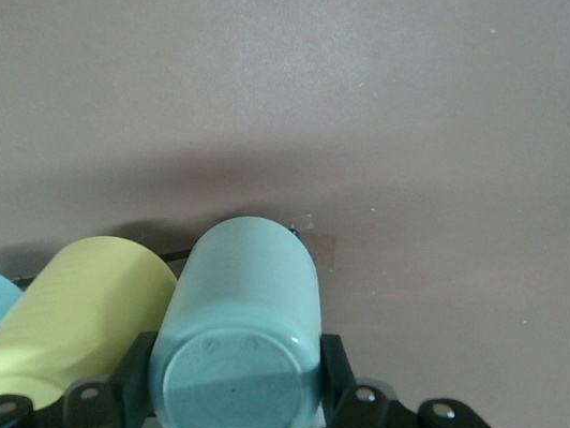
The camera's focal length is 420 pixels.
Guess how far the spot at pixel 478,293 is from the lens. 308 millimetres
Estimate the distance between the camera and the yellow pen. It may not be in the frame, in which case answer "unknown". unknown
